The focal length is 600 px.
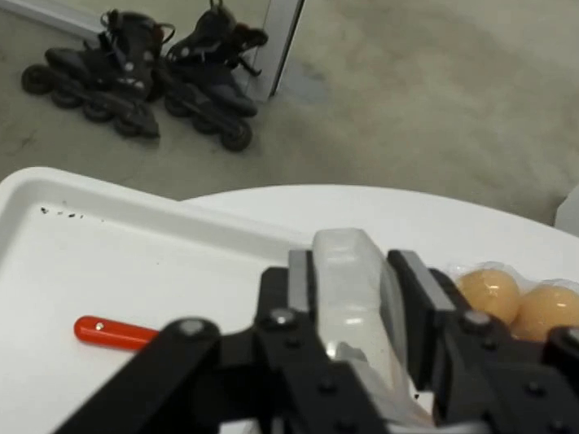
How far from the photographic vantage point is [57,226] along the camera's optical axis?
1.373 ft

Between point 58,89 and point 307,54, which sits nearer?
point 58,89

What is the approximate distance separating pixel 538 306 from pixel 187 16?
65.40 inches

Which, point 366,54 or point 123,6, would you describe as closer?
point 123,6

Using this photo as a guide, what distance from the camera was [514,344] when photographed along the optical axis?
0.418ft

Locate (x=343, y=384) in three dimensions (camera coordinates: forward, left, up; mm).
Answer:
(98, -9, -27)

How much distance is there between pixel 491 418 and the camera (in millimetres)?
101

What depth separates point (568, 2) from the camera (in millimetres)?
2721

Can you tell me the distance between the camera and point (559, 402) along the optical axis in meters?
0.10

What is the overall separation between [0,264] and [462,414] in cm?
34.5

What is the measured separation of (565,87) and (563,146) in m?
0.36

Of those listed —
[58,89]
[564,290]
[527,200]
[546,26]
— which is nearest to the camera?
[564,290]

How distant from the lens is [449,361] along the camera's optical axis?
0.405 feet

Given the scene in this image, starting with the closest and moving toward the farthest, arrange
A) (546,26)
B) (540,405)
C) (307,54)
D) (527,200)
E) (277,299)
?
(540,405), (277,299), (527,200), (307,54), (546,26)

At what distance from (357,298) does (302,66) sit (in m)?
1.81

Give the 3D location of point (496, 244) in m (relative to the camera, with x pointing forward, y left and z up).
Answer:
(0.519, -0.172, -0.023)

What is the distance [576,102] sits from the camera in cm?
215.6

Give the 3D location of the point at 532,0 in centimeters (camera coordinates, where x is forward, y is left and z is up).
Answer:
(265.2, -102.3, 91.7)

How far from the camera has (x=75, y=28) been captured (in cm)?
166.7

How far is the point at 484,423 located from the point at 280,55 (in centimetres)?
156.9

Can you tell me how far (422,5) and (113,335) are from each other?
7.489 feet

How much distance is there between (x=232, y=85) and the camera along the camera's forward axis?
1.53 metres

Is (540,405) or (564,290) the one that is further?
(564,290)
